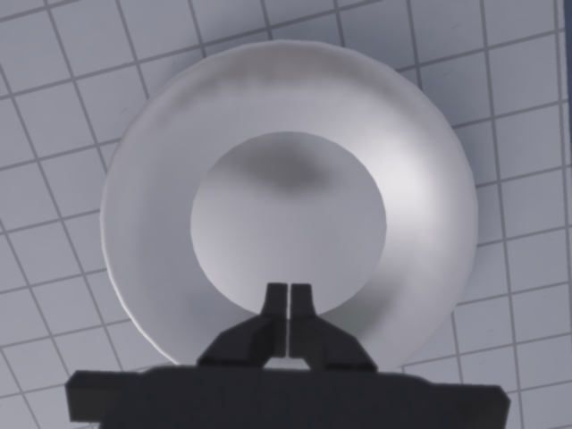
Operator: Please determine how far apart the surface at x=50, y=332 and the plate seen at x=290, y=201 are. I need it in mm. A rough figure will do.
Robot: They're about 181 mm apart.
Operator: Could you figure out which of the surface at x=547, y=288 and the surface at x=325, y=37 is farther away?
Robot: It would be the surface at x=547, y=288.
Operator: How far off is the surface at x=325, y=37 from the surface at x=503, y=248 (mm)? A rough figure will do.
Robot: Around 163 mm.
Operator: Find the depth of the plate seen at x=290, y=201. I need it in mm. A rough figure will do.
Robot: 228 mm from the camera.
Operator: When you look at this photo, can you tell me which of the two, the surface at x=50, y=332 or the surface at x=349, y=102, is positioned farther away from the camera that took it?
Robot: It would be the surface at x=50, y=332.
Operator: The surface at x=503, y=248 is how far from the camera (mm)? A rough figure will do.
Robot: About 239 mm from the camera.
